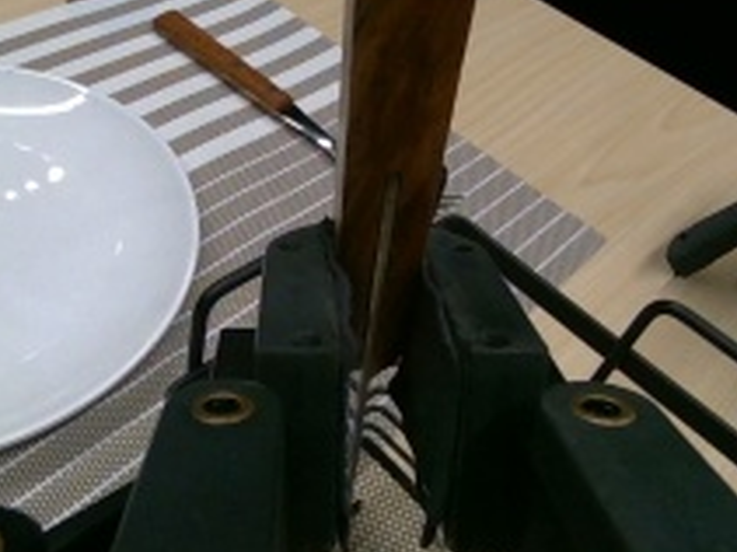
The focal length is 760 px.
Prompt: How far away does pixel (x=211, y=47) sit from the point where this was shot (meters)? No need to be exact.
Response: Roughly 0.39 meters.

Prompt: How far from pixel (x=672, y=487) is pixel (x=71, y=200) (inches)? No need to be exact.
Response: They're about 12 inches apart.

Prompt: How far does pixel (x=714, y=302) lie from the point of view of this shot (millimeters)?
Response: About 361 millimeters from the camera.

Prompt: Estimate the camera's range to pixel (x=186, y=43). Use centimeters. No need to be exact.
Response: The depth is 40 centimeters.

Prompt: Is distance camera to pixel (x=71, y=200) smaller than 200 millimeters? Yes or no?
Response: No.

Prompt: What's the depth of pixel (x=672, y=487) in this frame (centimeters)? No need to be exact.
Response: It's about 6 centimeters away.

